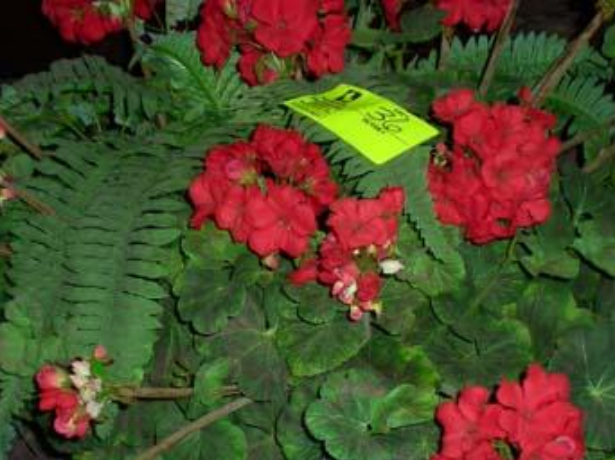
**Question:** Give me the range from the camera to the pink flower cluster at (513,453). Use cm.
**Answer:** 112.9 cm

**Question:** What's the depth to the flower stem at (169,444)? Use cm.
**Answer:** 117.8 cm

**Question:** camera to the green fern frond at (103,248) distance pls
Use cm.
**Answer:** 114.7 cm

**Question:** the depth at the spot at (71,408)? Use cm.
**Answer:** 107.9 cm

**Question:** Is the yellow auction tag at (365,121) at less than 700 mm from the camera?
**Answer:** no

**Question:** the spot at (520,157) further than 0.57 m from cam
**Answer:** yes

